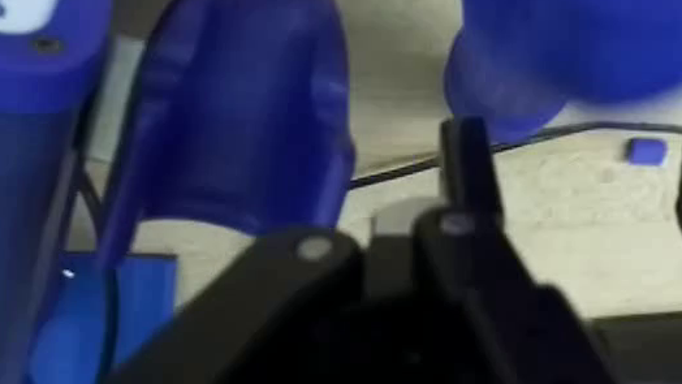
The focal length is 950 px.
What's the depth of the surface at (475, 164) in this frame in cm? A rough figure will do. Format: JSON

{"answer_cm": 15}

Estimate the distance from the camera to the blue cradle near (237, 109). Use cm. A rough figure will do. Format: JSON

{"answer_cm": 22}

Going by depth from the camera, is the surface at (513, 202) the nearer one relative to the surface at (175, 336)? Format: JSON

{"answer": false}

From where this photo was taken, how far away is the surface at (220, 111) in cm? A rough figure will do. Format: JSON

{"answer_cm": 22}

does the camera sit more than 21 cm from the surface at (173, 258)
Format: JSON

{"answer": true}

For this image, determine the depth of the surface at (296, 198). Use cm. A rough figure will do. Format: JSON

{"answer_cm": 23}

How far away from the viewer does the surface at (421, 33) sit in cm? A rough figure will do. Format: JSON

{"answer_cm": 33}

